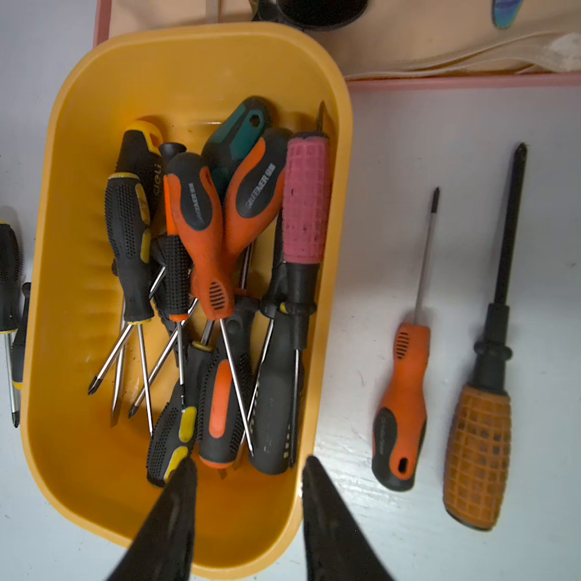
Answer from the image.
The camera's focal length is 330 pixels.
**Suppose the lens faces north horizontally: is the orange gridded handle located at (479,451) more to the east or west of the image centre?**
east

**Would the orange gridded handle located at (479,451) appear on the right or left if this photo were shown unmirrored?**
right

